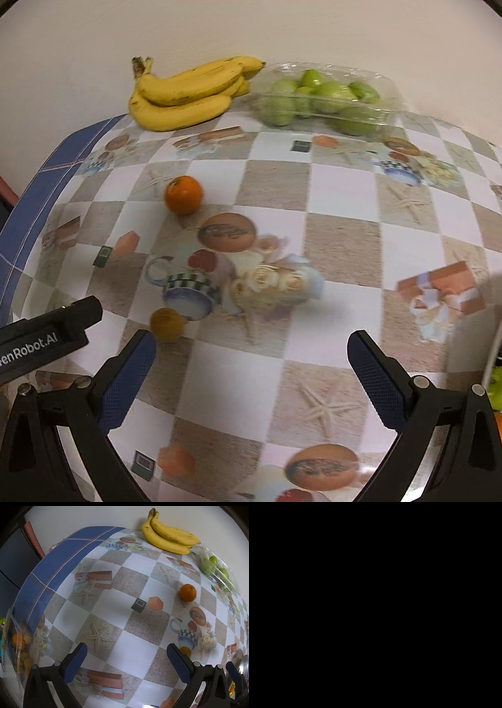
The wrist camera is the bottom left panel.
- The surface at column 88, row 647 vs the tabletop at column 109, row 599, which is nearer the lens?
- Comparing the surface at column 88, row 647 and the tabletop at column 109, row 599, the smaller distance from the camera belongs to the surface at column 88, row 647.
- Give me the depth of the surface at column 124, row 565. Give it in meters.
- Seen from the camera, the surface at column 124, row 565 lies at a depth of 0.198m.
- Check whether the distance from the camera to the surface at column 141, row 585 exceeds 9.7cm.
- Yes.
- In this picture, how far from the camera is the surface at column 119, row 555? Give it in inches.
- From where the picture was taken, the surface at column 119, row 555 is about 8.3in away.
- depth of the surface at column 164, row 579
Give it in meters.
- The distance from the camera to the surface at column 164, row 579 is 0.188m.
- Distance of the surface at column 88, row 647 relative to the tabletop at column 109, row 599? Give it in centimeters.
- The distance of the tabletop at column 109, row 599 from the surface at column 88, row 647 is about 9.4cm.
